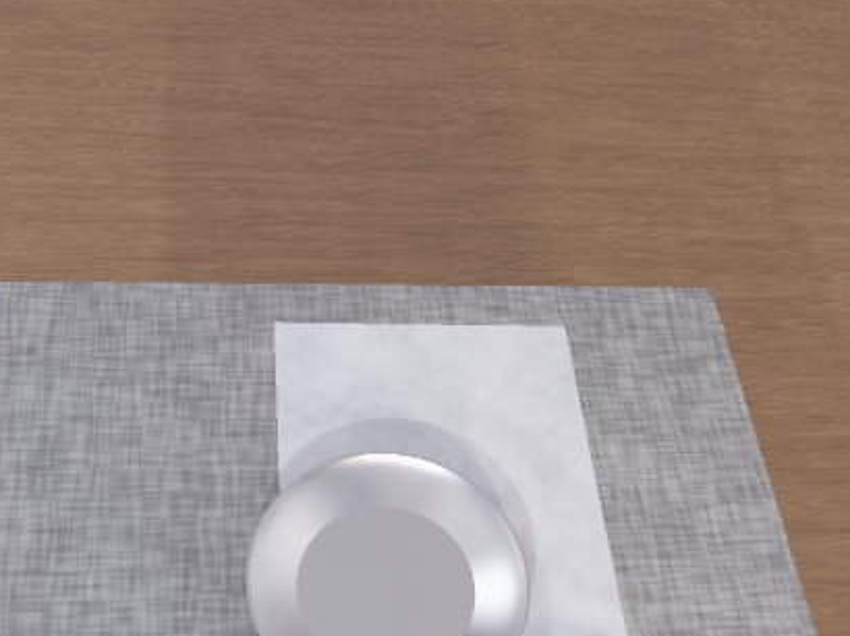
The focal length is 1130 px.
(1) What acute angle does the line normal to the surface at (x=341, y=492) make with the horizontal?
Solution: 62°.
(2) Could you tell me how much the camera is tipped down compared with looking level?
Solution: 52°.
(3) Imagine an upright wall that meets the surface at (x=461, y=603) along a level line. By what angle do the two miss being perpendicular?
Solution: 0°.
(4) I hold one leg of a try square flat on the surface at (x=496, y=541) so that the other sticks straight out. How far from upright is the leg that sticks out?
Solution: 32°.
